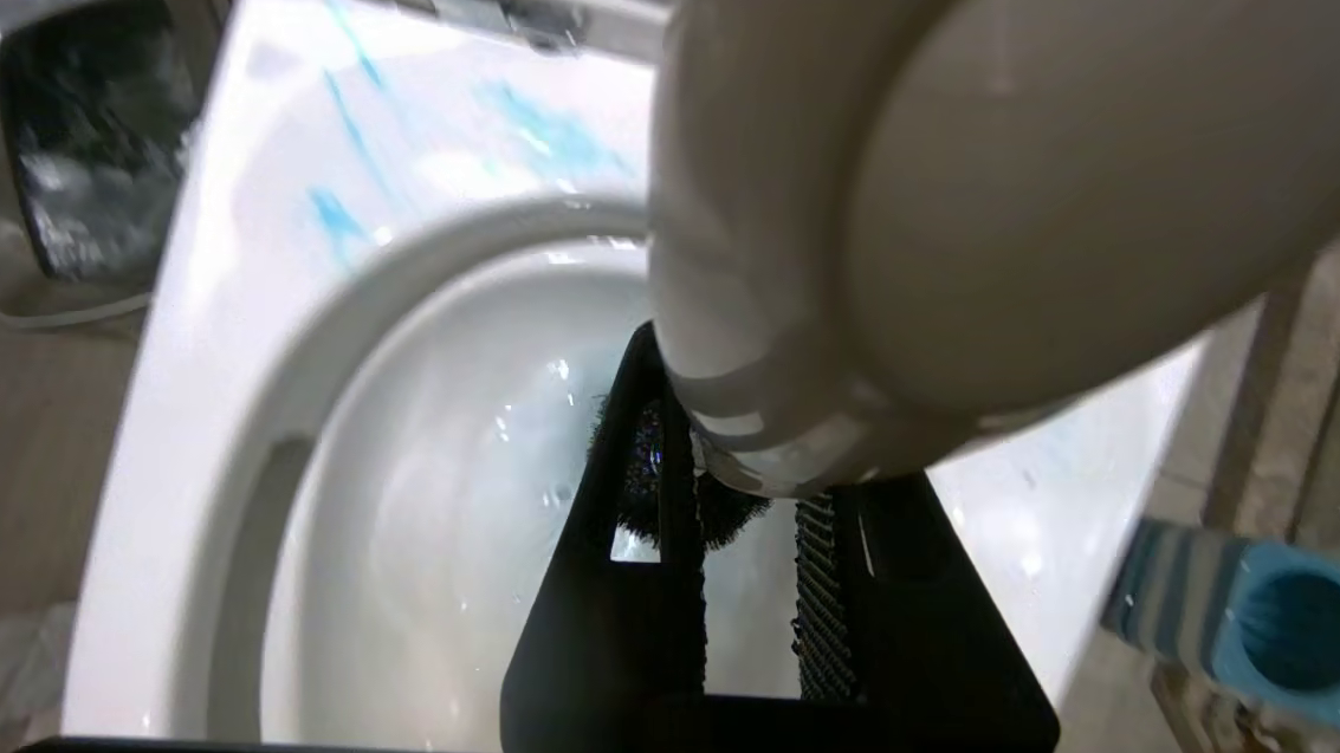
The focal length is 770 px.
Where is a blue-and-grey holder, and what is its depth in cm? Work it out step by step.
Position in the image: (1274, 617)
Edge pixels: (1231, 688), (1277, 543)
Apparent size = sqrt((1277 - 1231)^2 + (688 - 543)^2) = 152 px
Physical size: about 10.1 cm
Depth = focal length * physical size / apparent size = 770 * 10.1 / 152 = 51.2 cm
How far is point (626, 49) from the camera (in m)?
0.271
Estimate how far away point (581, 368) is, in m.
0.427
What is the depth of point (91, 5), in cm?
45.2
